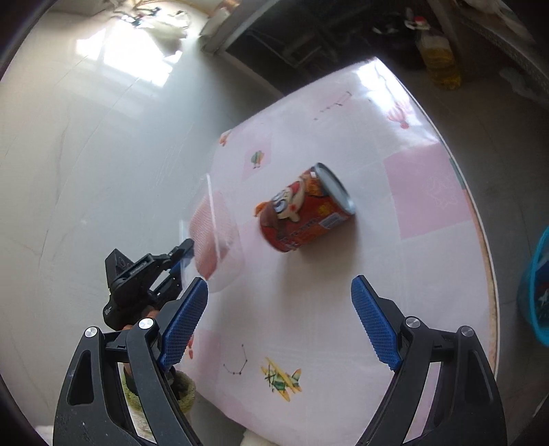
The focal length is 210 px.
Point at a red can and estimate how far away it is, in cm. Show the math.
Position in the image: (304, 209)
Edge pixels: (287, 186), (319, 237)
Apparent size = √((319 − 287)² + (237 − 186)²) = 60 px
True size ≈ 5.9 cm
Distance = focal length × true size ÷ apparent size = 210 × 5.9 ÷ 60 = 20.6 cm
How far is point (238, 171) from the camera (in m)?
0.445
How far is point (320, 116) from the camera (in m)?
0.323
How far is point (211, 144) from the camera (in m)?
0.688
